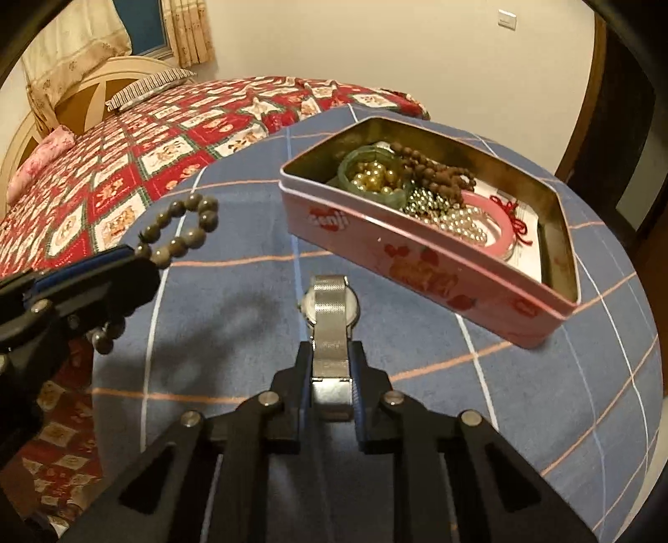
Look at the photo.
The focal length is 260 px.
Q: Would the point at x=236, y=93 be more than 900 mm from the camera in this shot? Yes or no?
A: no
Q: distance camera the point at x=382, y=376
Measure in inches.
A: roughly 3.6 in
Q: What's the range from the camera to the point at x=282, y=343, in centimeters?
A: roughly 13.1 cm
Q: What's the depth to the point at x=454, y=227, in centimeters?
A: roughly 15.0 cm
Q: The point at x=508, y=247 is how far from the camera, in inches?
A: roughly 5.7 in
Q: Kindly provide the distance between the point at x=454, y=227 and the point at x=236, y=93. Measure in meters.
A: roughly 0.692 m
